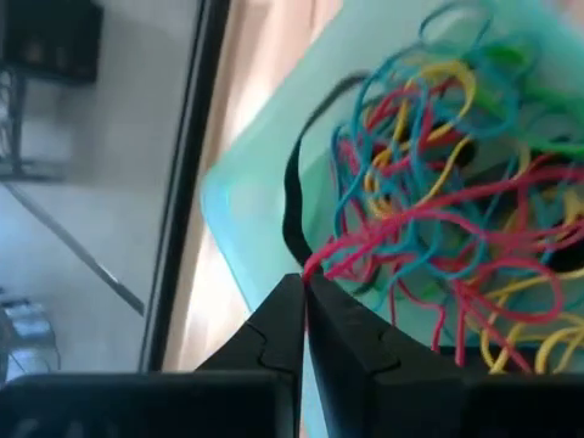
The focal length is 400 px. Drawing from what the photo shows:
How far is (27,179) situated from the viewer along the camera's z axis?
8.677ft

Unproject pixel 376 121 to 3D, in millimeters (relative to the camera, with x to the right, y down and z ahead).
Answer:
(44, -52, 212)

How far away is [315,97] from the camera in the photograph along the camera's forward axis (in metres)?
0.224

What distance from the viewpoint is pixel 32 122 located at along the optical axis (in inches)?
106.79

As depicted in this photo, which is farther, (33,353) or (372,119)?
(33,353)

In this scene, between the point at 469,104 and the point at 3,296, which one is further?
the point at 3,296

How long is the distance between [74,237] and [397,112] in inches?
109.45

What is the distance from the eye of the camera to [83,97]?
2407mm

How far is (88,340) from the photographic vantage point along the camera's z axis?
2432 mm

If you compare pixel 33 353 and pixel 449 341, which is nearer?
pixel 449 341

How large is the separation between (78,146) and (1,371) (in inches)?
71.43

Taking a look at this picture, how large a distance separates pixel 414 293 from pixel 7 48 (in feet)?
8.207

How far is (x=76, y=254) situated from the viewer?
8.245 feet

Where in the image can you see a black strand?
[291,208]

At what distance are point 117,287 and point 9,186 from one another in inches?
82.64

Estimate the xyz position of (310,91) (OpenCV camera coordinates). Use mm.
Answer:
(10, -70, 217)

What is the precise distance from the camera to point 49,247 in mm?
2815

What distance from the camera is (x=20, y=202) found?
10.612 feet
